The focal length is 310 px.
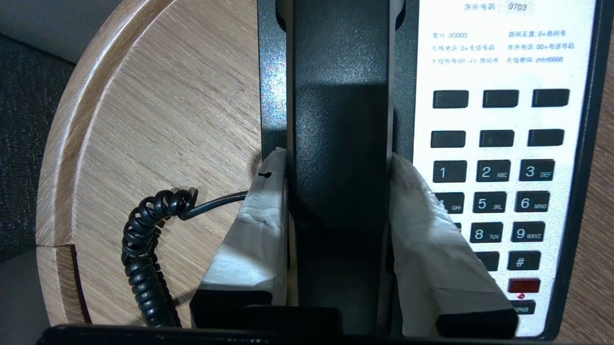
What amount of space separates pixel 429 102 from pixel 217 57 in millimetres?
123

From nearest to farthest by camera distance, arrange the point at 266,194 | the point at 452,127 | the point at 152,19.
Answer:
the point at 266,194, the point at 452,127, the point at 152,19

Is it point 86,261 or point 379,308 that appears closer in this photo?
point 379,308

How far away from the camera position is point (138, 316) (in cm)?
19.6

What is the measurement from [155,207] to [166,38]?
99 millimetres

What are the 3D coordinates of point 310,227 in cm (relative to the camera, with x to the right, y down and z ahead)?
(0.0, 1.6, 9.5)

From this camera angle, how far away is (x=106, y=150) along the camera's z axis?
7.48 inches

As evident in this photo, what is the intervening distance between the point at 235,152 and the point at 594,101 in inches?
6.99

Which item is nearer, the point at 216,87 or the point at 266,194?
the point at 266,194

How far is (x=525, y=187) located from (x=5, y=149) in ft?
1.593

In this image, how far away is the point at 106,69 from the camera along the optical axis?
0.185m

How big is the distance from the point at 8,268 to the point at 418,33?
483mm

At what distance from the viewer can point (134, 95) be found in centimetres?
18.7

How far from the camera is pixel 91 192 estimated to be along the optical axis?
191 mm

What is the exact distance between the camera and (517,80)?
136 millimetres

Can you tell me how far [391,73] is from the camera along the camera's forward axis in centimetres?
8.7

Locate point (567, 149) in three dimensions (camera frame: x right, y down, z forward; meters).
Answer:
(0.117, -0.011, 0.141)

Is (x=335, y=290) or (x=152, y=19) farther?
(x=152, y=19)

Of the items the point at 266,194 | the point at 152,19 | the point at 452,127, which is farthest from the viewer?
the point at 152,19

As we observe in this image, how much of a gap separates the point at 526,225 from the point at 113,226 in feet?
0.753

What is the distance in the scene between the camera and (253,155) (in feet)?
0.620

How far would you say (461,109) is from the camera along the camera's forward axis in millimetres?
138

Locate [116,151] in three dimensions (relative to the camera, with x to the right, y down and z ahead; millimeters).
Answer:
(-118, -14, 190)
